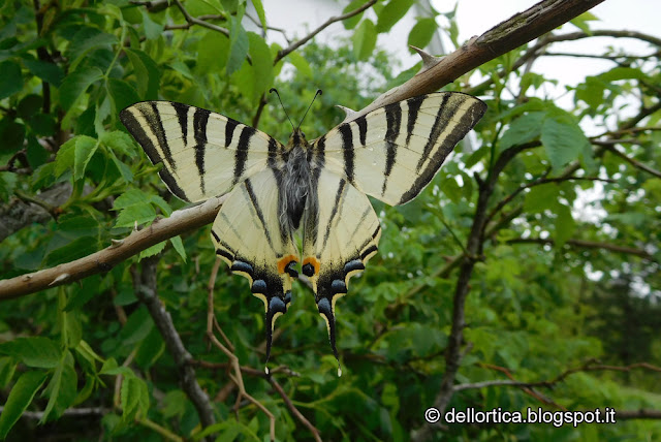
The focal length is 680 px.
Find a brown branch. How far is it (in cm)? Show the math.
Position in the image: (170, 338)
Opposite edges: (142, 261), (210, 424)
Size in the image = sqrt((210 - 142)^2 + (424 - 261)^2) = 177 px
Physical size ≈ 4.7 cm
Distance = focal length * physical size / size in the image = 680 * 4.7 / 177 = 18.1 cm
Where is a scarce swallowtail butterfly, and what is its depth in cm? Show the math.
Position in the image: (303, 185)
Opposite edges: (176, 194), (442, 163)
Size in the image = sqrt((442 - 176)^2 + (194 - 163)^2) = 268 px
Physical size ≈ 5.6 cm
Distance = focal length * physical size / size in the image = 680 * 5.6 / 268 = 14.2 cm
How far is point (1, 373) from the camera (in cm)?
14.7
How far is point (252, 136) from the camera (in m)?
0.14
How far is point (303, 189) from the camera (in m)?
0.15
